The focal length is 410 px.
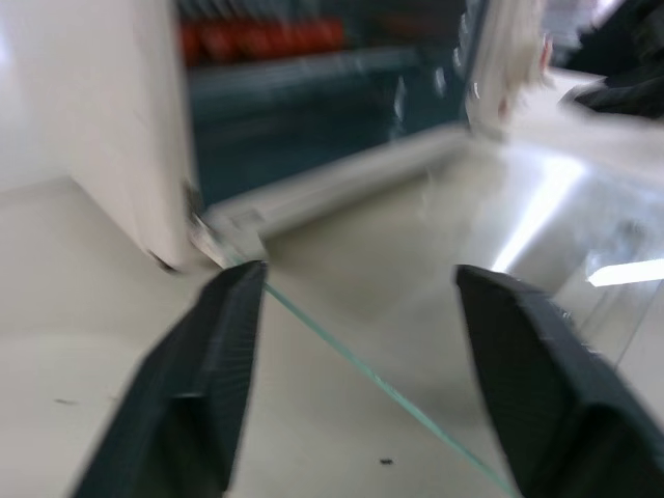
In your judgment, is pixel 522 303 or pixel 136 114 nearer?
pixel 522 303

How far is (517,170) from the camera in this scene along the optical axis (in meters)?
0.351

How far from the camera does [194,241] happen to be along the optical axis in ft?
0.655

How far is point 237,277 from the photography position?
8.6cm

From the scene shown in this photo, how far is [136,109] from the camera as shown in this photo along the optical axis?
0.166 m

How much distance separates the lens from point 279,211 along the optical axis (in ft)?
0.679

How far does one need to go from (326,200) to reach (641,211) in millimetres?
240

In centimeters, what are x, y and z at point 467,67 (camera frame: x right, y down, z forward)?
(11.0, -14.8, 32.9)

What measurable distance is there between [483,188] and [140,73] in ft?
0.843

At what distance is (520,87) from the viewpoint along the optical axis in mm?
360

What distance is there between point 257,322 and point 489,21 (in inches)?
13.01

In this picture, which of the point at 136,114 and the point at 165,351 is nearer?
the point at 165,351

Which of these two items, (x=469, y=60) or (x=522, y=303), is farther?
(x=469, y=60)

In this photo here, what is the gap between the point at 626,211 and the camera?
297 millimetres

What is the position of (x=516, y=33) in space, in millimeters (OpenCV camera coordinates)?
(149, -176, 327)

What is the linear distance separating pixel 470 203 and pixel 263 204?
6.60 inches

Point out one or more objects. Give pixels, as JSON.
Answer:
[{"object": "sausages", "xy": [259, 36]}]

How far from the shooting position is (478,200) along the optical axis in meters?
0.306
